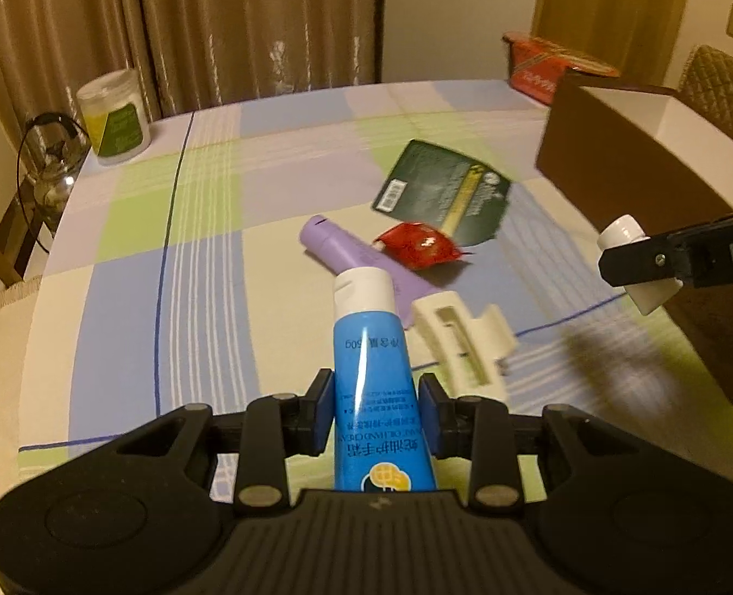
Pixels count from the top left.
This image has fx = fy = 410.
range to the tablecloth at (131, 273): 31.3cm.
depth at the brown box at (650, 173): 27.4cm.
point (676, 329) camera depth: 28.1cm.
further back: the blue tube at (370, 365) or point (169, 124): Point (169, 124).
